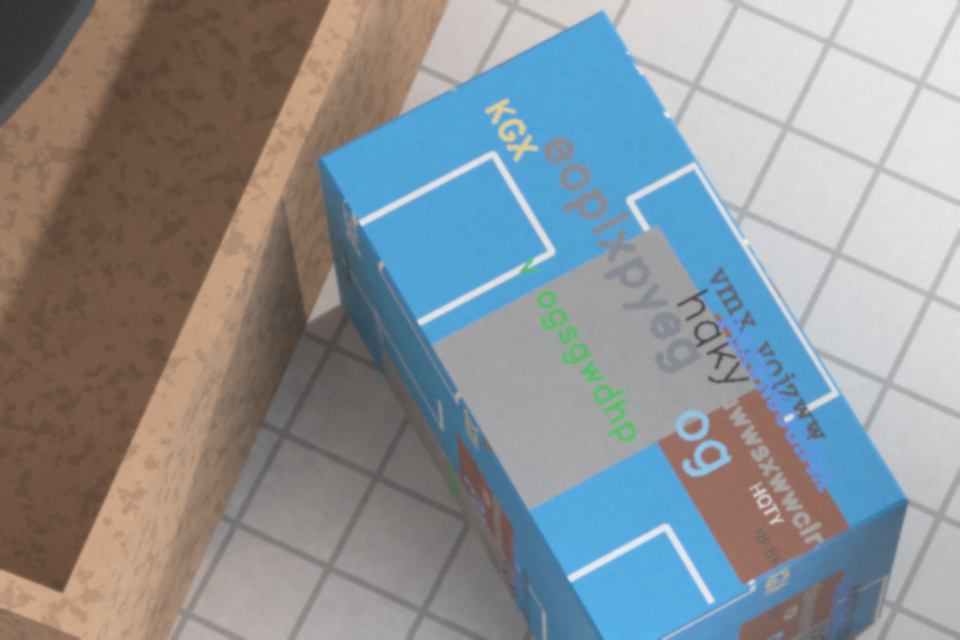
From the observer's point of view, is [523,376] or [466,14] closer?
[523,376]

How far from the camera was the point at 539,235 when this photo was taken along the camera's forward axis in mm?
776

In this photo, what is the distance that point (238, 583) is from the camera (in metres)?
0.839

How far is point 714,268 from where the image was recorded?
773 millimetres

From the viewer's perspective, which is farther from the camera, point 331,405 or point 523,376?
point 331,405

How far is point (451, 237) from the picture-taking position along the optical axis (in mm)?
776

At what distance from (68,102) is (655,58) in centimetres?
12.5

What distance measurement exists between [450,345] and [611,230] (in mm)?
38

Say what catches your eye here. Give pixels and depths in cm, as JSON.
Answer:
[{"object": "box", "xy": [606, 361], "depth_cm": 76.7}]

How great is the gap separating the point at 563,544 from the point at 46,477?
13.7 centimetres

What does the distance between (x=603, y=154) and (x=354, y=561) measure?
0.365 feet

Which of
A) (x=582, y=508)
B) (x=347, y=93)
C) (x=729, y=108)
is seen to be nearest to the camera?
(x=582, y=508)

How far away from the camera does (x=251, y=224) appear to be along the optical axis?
78.5cm

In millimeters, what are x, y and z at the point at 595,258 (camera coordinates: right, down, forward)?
(22, -12, 774)

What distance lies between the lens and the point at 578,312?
0.771 metres

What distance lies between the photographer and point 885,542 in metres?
0.777

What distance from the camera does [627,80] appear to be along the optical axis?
78.6cm

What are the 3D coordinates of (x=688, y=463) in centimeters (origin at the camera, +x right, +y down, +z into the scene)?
(3.9, 2.7, 76.0)
